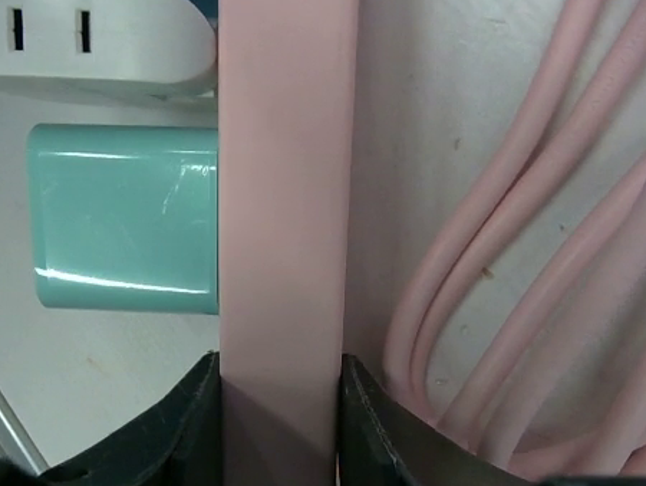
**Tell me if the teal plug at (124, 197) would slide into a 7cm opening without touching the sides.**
Yes

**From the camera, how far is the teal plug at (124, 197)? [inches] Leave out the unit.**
4.8

